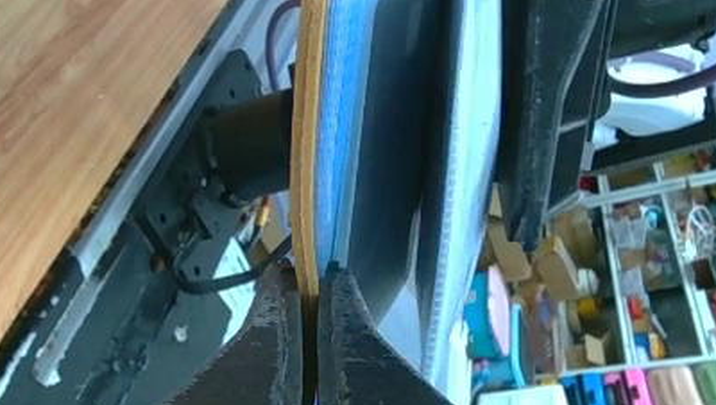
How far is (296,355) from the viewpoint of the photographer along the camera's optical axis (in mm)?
101

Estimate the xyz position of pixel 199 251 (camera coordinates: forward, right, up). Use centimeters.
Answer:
(45.2, -9.4, -2.9)

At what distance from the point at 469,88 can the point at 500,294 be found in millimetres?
3843

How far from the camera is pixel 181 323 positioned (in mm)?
428

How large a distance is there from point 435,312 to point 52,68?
11.36 inches

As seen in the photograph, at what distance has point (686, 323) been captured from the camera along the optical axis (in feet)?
14.559

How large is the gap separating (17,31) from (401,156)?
10.89 inches

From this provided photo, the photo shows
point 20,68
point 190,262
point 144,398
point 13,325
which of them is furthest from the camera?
point 190,262

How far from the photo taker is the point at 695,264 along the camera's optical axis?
458.0 centimetres

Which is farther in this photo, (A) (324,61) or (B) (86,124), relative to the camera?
(B) (86,124)

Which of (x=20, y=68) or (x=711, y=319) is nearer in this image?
(x=20, y=68)

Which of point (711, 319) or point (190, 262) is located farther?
point (711, 319)

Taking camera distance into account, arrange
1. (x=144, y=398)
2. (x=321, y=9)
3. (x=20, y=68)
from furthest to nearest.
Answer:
(x=144, y=398)
(x=20, y=68)
(x=321, y=9)

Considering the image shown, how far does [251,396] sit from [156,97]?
40.3 cm

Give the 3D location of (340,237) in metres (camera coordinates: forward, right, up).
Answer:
(0.134, -0.003, -0.006)

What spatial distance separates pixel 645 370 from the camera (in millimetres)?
4237

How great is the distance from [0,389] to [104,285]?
0.276 ft

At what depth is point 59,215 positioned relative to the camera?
0.363 m

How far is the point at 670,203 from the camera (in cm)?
480.5

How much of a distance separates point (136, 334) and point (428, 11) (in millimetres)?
297

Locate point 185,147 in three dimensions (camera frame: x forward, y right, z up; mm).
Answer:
(464, -105, 33)

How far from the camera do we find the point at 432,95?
0.162 metres

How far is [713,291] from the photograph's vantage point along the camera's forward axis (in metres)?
4.465
